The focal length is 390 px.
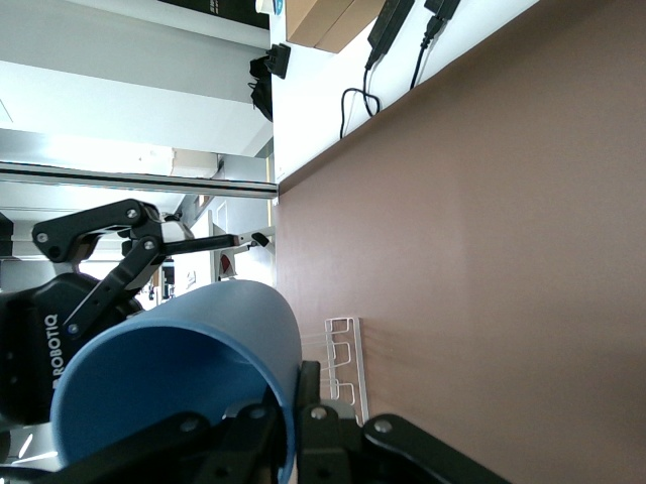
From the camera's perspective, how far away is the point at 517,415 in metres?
0.506

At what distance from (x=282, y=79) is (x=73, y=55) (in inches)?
69.78

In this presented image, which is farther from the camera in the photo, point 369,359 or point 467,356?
point 369,359

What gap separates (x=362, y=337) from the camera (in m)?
0.830

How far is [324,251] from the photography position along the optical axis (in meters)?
0.986

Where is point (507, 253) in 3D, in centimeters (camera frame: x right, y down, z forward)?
(24.5, 1.4, 52.5)

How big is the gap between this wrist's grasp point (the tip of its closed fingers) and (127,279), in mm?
157

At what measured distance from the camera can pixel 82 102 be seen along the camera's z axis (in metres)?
2.542

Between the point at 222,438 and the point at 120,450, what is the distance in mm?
26

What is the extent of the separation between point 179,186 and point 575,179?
3.326 ft

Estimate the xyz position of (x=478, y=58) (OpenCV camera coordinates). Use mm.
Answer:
(226, -273, 572)

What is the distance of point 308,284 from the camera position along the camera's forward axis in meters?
1.067

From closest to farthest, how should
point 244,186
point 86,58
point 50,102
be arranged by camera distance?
point 244,186 < point 86,58 < point 50,102

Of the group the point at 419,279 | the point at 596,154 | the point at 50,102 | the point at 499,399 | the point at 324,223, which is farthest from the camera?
the point at 50,102

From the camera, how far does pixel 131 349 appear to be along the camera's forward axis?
0.158m

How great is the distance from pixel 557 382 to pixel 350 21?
0.764 meters

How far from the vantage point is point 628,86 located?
40.2 centimetres

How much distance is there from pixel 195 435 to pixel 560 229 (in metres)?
0.479

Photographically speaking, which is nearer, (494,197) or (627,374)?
(627,374)

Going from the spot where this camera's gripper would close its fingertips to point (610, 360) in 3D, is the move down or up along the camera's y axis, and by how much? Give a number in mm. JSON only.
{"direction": "down", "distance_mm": 65}

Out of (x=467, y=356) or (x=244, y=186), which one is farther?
(x=244, y=186)

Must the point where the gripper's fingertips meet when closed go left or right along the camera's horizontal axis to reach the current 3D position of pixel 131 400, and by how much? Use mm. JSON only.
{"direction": "left", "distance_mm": 69}

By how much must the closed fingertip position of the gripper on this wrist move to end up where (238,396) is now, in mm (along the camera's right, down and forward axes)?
(-34, 19, 37)

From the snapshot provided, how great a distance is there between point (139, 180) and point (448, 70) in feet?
2.887

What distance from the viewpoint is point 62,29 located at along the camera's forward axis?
2.264 metres

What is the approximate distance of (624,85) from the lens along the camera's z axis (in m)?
0.405

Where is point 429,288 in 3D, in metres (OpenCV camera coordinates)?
(0.174, 0.076, 0.656)
